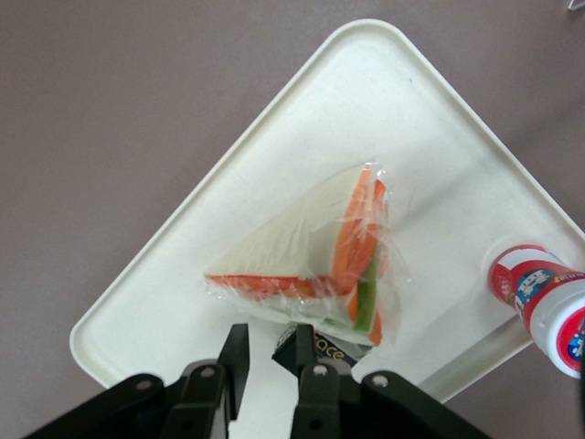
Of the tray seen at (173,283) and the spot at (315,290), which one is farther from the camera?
The tray seen at (173,283)
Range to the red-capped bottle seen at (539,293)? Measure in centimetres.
Roughly 21.1 centimetres
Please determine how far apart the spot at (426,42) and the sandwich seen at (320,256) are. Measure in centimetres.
Roughly 17.3 centimetres
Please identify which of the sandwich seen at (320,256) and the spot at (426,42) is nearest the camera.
The sandwich seen at (320,256)
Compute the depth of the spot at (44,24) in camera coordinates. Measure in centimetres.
Roughly 26.1 centimetres
